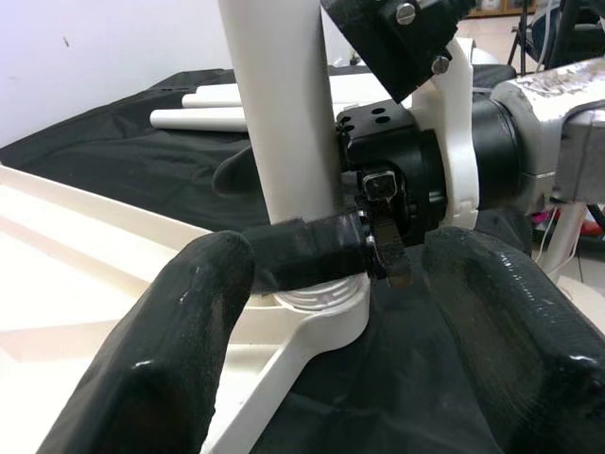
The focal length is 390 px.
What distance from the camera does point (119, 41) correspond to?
2.077 ft

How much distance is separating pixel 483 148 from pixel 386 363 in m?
0.12

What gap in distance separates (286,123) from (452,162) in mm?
59

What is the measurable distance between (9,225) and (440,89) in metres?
0.36

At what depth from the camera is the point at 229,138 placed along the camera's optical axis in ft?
1.43

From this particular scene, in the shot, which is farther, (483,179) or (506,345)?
(483,179)

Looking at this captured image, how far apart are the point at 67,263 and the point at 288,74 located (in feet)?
0.77

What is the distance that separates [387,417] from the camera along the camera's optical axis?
17.3 centimetres

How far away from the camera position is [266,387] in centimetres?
15.7

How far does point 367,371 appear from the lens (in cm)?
19.1

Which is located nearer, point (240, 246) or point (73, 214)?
point (240, 246)

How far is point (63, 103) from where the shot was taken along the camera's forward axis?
57.2cm

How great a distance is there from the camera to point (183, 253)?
0.08 meters

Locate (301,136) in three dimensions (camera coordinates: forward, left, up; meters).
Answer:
(0.141, 0.003, 0.032)

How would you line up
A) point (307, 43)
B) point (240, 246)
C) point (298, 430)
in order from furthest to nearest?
1. point (298, 430)
2. point (307, 43)
3. point (240, 246)

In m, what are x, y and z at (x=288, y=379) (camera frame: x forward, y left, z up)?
(0.174, 0.009, -0.071)

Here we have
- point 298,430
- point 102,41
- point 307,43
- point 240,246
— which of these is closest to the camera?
point 240,246

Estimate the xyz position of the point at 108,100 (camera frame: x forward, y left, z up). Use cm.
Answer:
(63.9, 34.0, 21.0)

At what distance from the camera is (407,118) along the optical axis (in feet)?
0.45

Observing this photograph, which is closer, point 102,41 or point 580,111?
point 580,111

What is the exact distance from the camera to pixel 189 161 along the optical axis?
0.40m

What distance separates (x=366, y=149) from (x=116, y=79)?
658 millimetres

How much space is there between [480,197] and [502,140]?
2.2 centimetres
